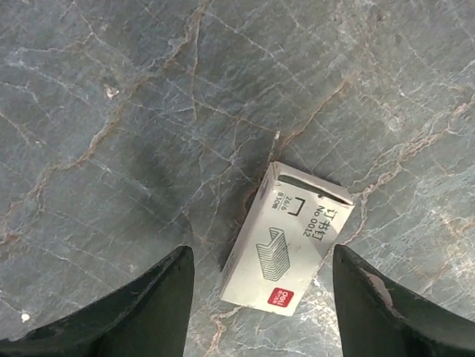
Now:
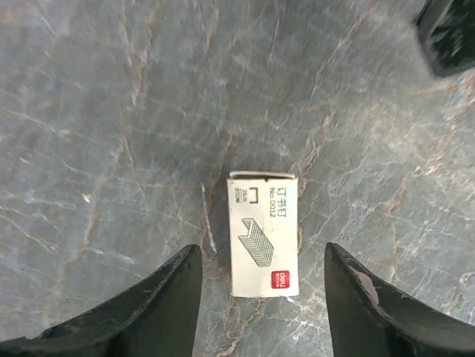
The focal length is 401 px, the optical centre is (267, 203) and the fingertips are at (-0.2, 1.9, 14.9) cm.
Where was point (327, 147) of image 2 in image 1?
[443, 139]
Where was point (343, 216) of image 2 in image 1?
[415, 219]
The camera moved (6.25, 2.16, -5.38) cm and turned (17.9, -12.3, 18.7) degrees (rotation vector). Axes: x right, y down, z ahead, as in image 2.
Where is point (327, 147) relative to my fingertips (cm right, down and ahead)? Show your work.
In image 1: (443, 139)
Lens distortion: small
Corrected for the turn = (443, 139) rotated by (-17.9, 12.3, -18.7) degrees = (538, 190)
Disparity in x = 538 - 327 = 211 px
Pixels from centre = 538 - 267 = 271 px
Depth = (focal length × move right - pixels from centre × move ahead) / disparity = (401 × 6.25 - 271 × (-5.38)) / 211 = (2506.25 - (-1457.98)) / 211 = 3964.23 / 211 = 18.8 cm
Right of the camera = (x - centre x) × depth / focal length = (327 - 267) × 18.8 / 401 = 2.8 cm
Down from the camera = (y - centre y) × depth / focal length = (147 - 203) × 18.8 / 401 = -2.6 cm
Offset = (right, down, depth) - fingertips = (2.8, -2.6, 18.8) - (-0.2, 1.9, 14.9) = (3.0, -4.5, 3.9) cm
Between the fingers? no
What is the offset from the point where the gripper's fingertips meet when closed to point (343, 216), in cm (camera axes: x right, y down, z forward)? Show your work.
In image 1: (415, 219)
Lens distortion: small
Corrected for the turn = (415, 219) rotated by (-17.9, 12.3, -18.7) degrees = (551, 284)
Disparity in x = 551 - 343 = 208 px
Pixels from centre = 551 - 267 = 284 px
Depth = (focal length × move right - pixels from centre × move ahead) / disparity = (401 × 6.25 - 284 × (-5.38)) / 208 = (2506.25 - (-1527.92)) / 208 = 4034.17 / 208 = 19.4 cm
Right of the camera = (x - centre x) × depth / focal length = (343 - 267) × 19.4 / 401 = 3.7 cm
Down from the camera = (y - centre y) × depth / focal length = (216 - 203) × 19.4 / 401 = 0.6 cm
Offset = (right, down, depth) - fingertips = (3.7, 0.6, 19.4) - (-0.2, 1.9, 14.9) = (3.9, -1.3, 4.5) cm
Between the fingers? no
